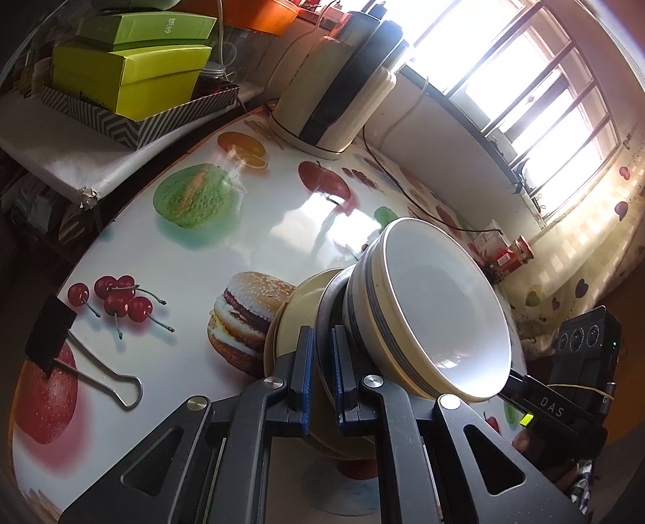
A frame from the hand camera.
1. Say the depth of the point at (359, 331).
10.1 cm
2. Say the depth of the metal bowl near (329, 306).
12.7 cm
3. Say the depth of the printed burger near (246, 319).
17.0 cm
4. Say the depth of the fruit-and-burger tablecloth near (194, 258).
17.0 cm
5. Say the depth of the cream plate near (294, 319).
15.1 cm
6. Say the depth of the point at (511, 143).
51.6 cm
